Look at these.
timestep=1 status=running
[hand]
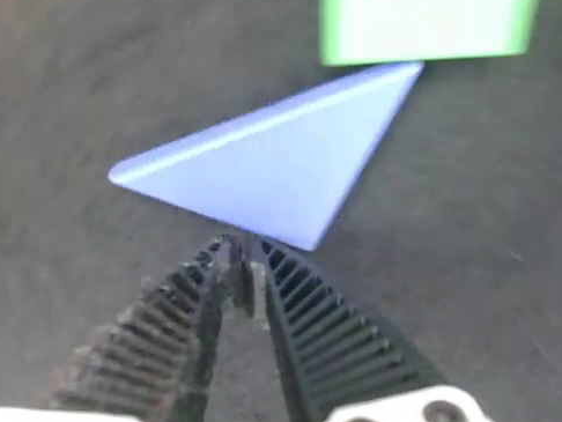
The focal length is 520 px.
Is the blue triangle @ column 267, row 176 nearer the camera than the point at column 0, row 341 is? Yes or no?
yes
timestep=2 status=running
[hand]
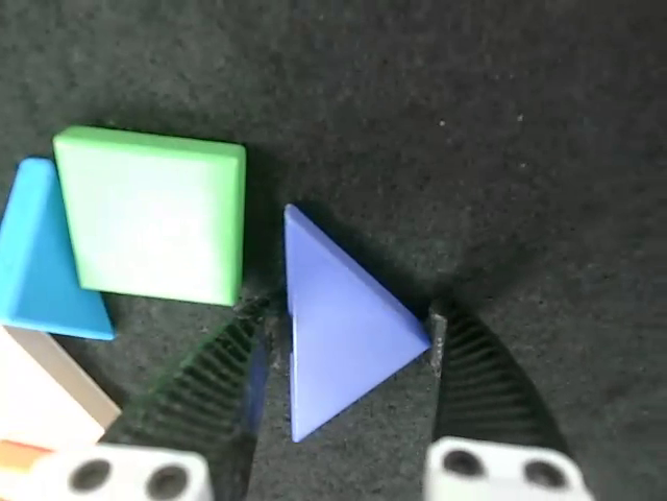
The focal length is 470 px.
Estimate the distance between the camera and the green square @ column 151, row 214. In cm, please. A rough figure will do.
10
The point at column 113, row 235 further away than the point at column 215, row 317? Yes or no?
no
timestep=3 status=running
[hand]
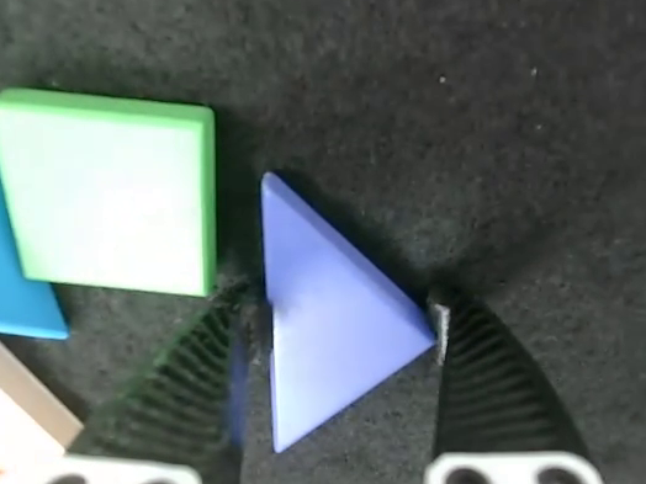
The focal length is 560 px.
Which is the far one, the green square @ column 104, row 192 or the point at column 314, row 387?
point at column 314, row 387
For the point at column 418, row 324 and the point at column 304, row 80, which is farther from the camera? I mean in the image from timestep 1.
point at column 418, row 324
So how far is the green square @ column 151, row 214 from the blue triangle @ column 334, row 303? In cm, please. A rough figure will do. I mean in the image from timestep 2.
4
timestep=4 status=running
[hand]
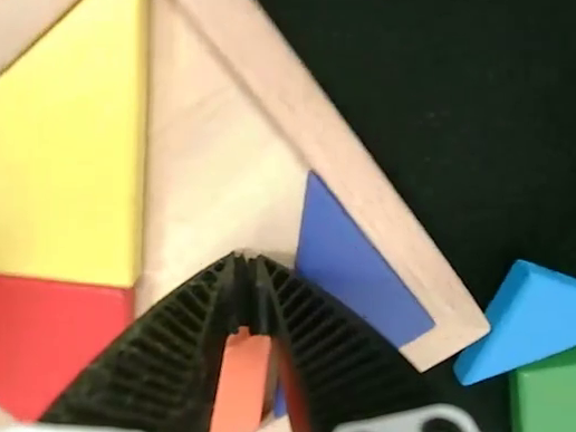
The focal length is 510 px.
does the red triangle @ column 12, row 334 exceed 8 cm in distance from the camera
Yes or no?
yes
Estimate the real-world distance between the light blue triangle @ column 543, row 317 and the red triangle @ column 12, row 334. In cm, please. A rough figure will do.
13
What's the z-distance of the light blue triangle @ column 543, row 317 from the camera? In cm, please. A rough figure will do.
12
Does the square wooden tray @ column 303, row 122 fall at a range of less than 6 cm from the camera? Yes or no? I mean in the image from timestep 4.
no
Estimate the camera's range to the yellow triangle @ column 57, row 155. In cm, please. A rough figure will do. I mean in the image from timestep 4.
11
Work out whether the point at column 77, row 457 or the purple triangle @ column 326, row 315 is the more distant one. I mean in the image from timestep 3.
purple triangle @ column 326, row 315
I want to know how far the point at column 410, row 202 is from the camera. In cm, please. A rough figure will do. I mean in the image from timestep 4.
12
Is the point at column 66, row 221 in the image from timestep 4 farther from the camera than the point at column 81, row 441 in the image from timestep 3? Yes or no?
yes
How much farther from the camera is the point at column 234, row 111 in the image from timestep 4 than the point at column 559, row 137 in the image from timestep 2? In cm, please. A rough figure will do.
2
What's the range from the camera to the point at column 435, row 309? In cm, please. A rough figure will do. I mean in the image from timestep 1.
14
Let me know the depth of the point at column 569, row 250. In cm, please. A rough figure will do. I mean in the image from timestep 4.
12
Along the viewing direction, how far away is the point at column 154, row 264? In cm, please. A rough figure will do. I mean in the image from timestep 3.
10
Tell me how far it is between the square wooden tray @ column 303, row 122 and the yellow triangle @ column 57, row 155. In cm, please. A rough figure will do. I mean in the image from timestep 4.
5
